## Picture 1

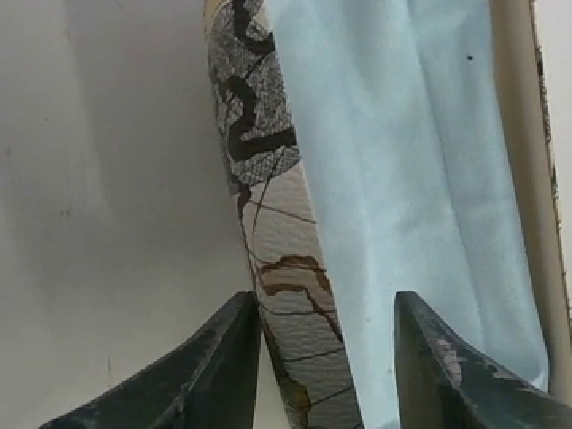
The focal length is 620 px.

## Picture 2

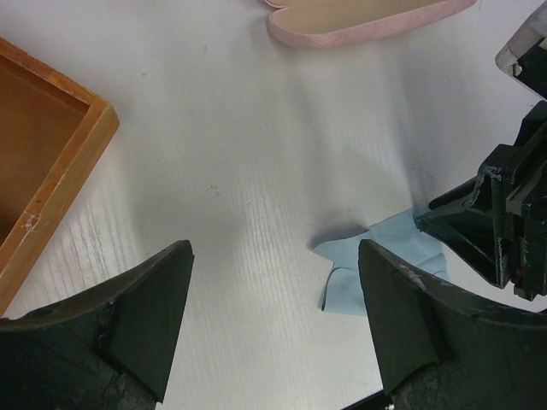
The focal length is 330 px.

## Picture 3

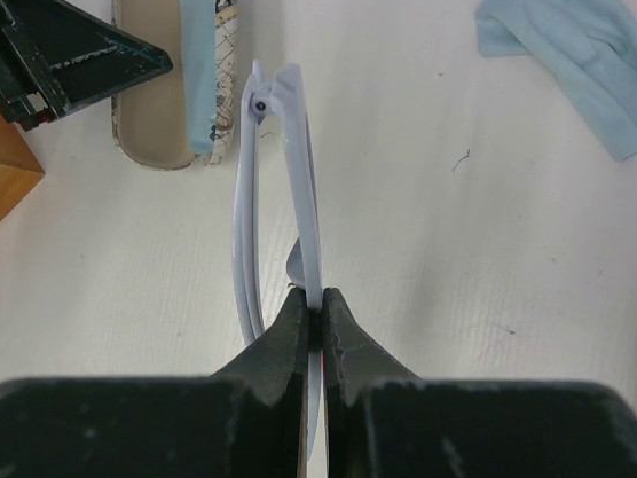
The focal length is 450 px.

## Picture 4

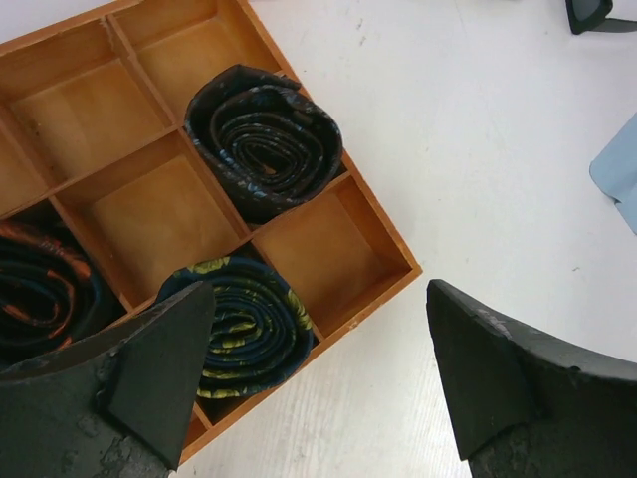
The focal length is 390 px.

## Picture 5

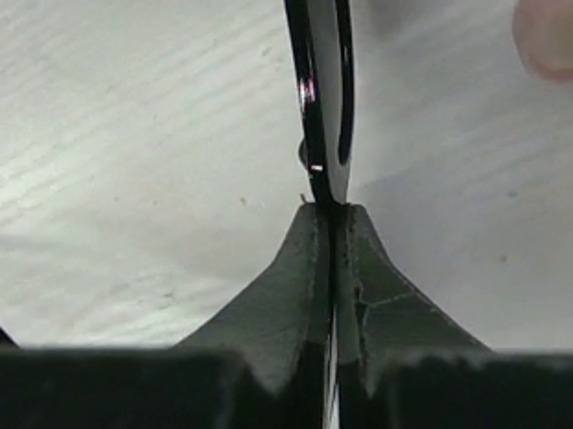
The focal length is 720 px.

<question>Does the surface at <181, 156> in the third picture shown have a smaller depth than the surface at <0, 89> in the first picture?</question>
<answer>No.</answer>
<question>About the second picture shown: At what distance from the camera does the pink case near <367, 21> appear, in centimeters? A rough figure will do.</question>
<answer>Around 20 centimeters.</answer>
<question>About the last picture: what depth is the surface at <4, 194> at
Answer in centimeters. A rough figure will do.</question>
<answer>Around 22 centimeters.</answer>
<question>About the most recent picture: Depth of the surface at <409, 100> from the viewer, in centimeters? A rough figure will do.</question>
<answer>Around 17 centimeters.</answer>
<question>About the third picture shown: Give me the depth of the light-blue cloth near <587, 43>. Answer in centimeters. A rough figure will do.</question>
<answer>Around 26 centimeters.</answer>
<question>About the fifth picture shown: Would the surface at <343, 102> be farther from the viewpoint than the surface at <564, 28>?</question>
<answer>Yes.</answer>
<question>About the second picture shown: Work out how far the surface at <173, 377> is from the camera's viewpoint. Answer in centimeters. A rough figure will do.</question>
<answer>Around 21 centimeters.</answer>
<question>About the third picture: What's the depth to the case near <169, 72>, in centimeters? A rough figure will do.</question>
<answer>Around 33 centimeters.</answer>
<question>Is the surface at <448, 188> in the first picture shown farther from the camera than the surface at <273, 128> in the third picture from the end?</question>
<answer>No.</answer>
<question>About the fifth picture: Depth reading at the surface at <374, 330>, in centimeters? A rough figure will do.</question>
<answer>Around 8 centimeters.</answer>
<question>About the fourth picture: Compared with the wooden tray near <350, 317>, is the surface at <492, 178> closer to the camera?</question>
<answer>No.</answer>
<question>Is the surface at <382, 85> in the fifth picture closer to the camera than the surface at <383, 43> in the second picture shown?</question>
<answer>Yes.</answer>
